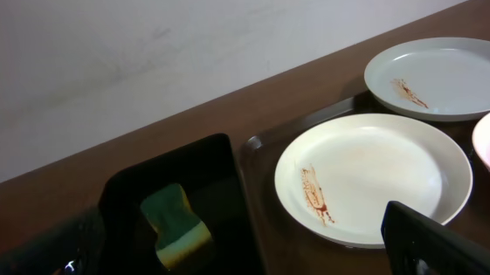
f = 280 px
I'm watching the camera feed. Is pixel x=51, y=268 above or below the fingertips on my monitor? below
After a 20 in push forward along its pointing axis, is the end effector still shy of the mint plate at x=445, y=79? no
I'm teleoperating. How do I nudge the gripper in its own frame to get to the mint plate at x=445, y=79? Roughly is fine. right by 11 in, then down by 2 in, then forward by 12 in
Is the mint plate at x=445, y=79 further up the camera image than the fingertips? yes
